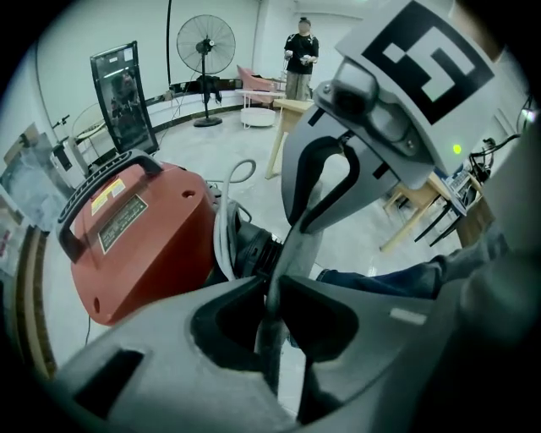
Input: Quick one: pixel (233, 276) or pixel (350, 140), which is farther out from the camera?
Output: pixel (233, 276)
Input: Quick one: pixel (290, 241) or pixel (267, 149), which is farther out from the camera?
Output: pixel (267, 149)
Input: Quick one: pixel (354, 137) or pixel (181, 146), which is farther out from the camera?
Output: pixel (181, 146)
Input: How far is pixel (286, 186) from me, looking through this camera, in centimetres?
Output: 12.7
Input: Distance between pixel (286, 186) and pixel (350, 140) please
Give it in centimetres.
Output: 7.0
